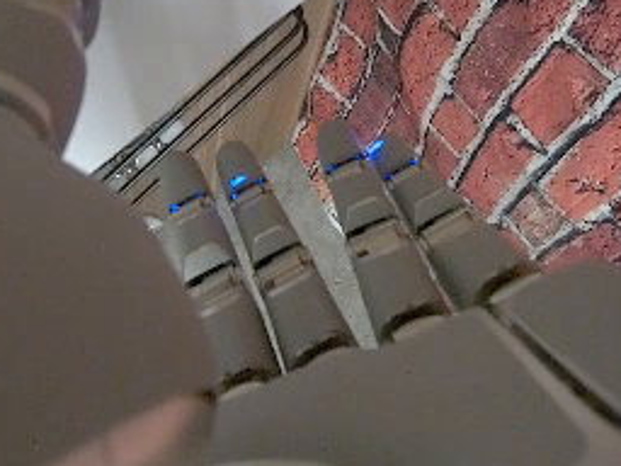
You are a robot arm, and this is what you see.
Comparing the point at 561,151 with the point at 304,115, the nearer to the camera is the point at 561,151.
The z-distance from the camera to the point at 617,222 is 53.6 centimetres.
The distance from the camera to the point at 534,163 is 57.2 centimetres.
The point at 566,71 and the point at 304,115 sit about 49.6 centimetres from each other.
